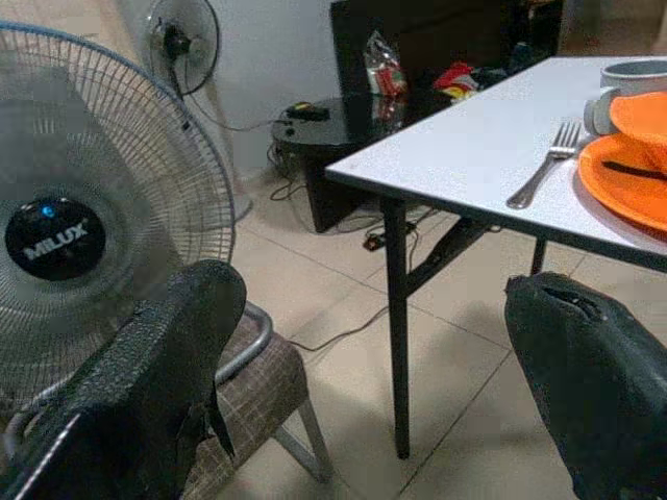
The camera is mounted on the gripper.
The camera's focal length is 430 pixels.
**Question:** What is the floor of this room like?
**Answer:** The floor is covered in large, light beige tiles.

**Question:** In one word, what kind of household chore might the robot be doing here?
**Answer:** Tidying

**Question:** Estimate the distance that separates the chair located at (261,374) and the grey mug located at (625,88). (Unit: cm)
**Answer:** 62.5 cm

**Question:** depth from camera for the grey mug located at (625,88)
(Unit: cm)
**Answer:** 47.3 cm

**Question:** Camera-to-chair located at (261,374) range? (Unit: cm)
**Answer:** 68.8 cm

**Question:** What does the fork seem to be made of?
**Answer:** The fork seems to be made of shiny metal.

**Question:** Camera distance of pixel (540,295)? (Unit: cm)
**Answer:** 8.3 cm

